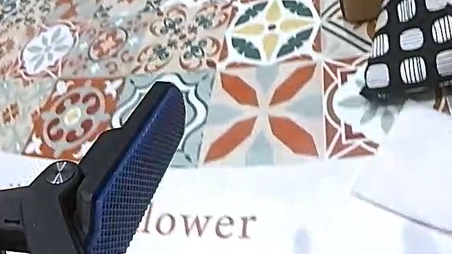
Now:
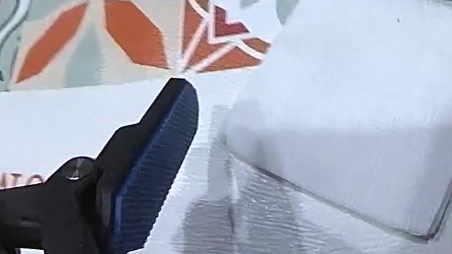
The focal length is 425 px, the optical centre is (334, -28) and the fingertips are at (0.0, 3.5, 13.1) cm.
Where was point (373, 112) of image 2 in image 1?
[435, 177]
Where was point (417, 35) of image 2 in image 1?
out of view
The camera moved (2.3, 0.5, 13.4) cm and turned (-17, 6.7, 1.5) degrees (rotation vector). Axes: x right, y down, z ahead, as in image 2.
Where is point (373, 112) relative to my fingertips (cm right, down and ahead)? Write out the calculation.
In image 1: (435, 177)
Lens distortion: too large to triangulate
Estimated depth: about 13.4 cm
Right of the camera: about 1.3 cm
Down from the camera: about 4.6 cm
From the fingertips = (right, down, depth) - fingertips = (1.3, 4.6, 13.4) - (0.0, 3.5, 13.1) = (1.3, 1.1, 0.3) cm
Would the fingertips close on that exact spot? maybe
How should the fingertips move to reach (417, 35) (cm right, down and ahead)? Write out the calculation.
In image 1: out of view, so can't triangulate
Estimated depth: about 15.1 cm
Right of the camera = (x - centre x) * depth / focal length = (417 - 334) * 15.1 / 425 = 2.9 cm
Down from the camera = (y - centre y) * depth / focal length = (35 - (-28)) * 15.1 / 425 = 2.2 cm
From the fingertips = (right, down, depth) - fingertips = (2.9, 2.2, 15.1) - (0.0, 3.5, 13.1) = (2.9, -1.3, 2.0) cm
Would the fingertips close on that exact spot? no
